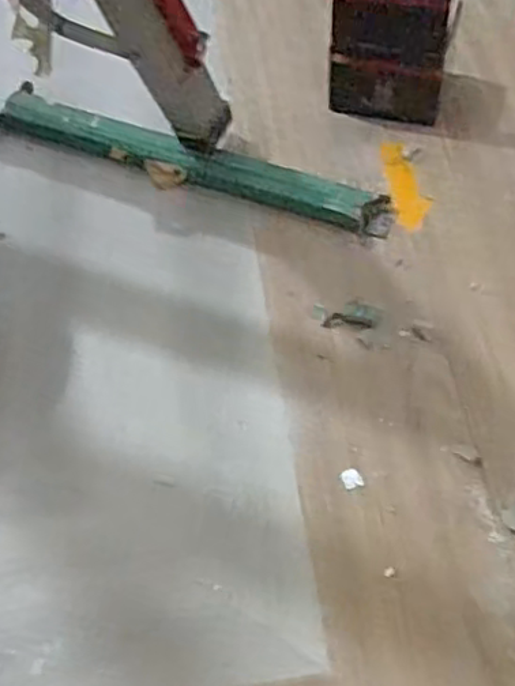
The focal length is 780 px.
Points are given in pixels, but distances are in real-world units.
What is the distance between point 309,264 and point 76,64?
0.34 meters

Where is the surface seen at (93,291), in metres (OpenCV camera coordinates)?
(-0.148, -0.042, 0.729)

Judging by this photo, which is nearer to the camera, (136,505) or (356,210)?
(136,505)

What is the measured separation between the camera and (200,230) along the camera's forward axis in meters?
0.78

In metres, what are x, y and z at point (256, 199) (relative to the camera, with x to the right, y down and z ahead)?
(0.000, -0.136, 0.800)

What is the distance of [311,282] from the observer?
2.425 ft

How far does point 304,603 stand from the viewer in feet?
1.87

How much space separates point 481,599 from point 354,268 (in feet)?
1.08

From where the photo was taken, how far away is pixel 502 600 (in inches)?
21.72

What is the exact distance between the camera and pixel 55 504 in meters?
0.65

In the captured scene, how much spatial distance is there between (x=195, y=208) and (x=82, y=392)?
0.22m

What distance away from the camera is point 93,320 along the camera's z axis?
0.72 m

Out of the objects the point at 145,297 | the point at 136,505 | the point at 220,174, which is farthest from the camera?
the point at 220,174

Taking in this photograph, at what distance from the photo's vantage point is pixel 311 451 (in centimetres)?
64.1

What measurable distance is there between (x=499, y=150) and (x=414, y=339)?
0.847 ft

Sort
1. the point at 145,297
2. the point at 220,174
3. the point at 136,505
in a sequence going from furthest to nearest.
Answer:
the point at 220,174 → the point at 145,297 → the point at 136,505

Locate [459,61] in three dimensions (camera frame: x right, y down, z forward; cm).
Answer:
(22.4, -30.2, 90.8)

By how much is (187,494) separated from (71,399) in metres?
0.14

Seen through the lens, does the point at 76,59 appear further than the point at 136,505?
Yes

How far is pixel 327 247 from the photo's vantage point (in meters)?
0.76

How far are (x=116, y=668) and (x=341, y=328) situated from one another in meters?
0.35

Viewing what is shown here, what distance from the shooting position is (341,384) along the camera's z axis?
67.4 cm

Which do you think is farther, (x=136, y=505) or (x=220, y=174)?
(x=220, y=174)
